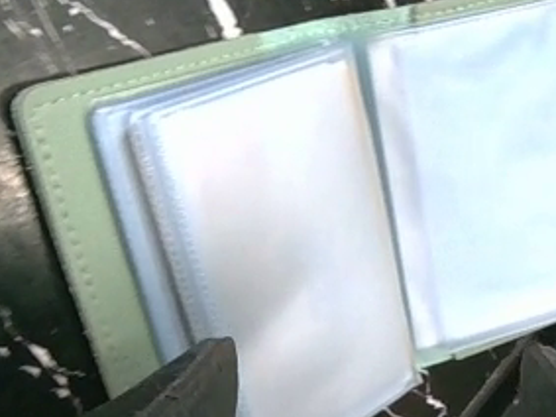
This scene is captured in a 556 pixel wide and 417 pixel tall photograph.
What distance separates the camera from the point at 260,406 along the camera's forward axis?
0.596 feet

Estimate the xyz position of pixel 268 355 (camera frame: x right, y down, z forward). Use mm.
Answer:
(-2, 35, 182)

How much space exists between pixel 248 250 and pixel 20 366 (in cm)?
5.3

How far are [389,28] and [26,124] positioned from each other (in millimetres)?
91

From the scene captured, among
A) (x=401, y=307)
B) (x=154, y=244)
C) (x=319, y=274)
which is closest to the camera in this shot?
(x=154, y=244)

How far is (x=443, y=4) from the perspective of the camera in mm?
207

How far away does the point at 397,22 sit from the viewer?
0.200 m

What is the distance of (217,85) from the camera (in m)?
0.173

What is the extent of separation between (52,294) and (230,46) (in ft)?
0.220

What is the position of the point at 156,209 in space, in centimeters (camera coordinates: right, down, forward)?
(-2.5, 0.0, 16.4)

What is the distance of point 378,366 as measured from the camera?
0.676 feet

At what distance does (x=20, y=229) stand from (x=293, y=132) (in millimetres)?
62

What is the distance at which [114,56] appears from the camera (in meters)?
0.166

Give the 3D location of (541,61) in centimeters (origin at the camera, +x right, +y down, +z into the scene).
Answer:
(7.1, -4.0, 20.3)

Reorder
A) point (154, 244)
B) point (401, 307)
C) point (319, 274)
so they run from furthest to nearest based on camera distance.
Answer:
point (401, 307)
point (319, 274)
point (154, 244)

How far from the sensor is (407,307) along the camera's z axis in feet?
0.695

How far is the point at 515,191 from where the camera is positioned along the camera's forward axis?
0.213 metres

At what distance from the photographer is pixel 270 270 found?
0.181m

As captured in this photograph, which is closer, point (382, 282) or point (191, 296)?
point (191, 296)

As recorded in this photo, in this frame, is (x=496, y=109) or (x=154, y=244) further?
(x=496, y=109)

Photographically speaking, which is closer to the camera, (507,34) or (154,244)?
(154,244)

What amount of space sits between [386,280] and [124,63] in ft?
0.282

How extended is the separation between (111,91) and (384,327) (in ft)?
0.306
